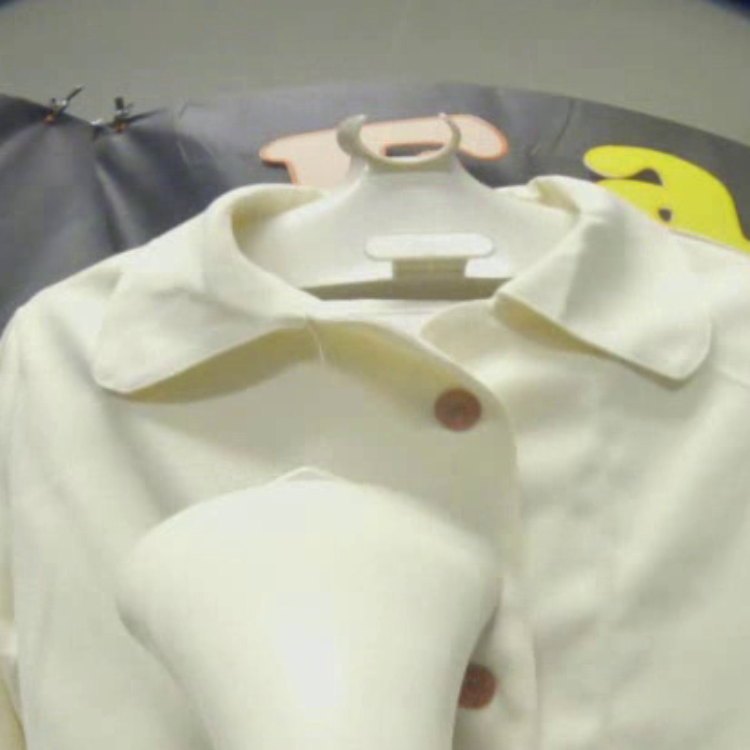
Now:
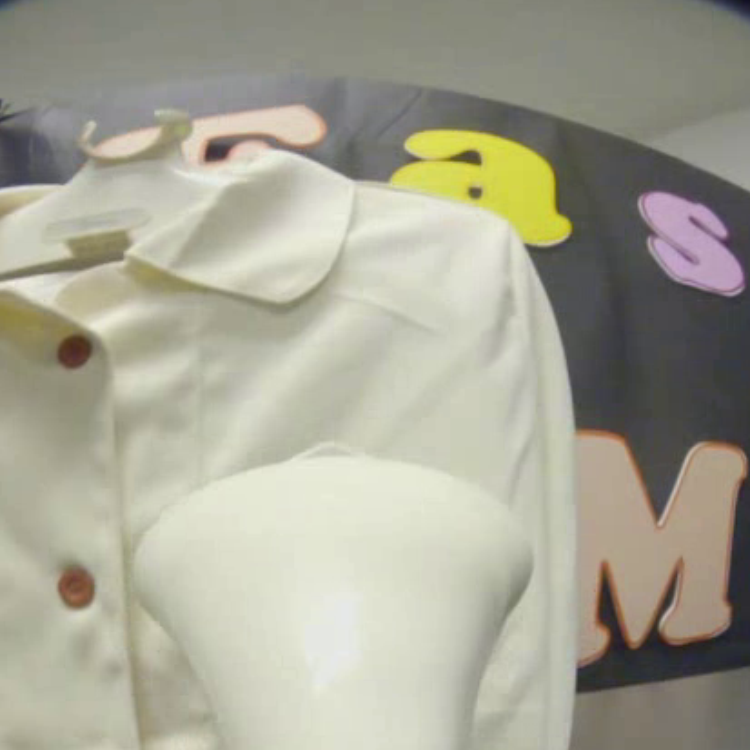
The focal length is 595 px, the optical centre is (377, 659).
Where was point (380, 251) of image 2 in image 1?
[738, 323]
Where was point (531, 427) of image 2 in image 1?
out of view
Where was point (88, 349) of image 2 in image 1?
[476, 408]
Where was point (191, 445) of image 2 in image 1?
[599, 537]
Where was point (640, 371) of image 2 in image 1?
out of view
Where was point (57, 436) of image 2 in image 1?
[453, 511]
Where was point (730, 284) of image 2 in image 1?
out of view
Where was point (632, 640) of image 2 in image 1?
out of view
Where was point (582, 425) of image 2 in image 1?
out of view
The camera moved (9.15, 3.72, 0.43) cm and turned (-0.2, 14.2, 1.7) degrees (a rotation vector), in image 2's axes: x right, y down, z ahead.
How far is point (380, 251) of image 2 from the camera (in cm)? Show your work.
In image 1: (738, 323)
Lens distortion: too large to triangulate
Depth by eye ≈ 18.9 cm
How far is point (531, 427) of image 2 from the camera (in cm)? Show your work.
In image 1: out of view, so can't triangulate
Depth by eye ≈ 21.7 cm
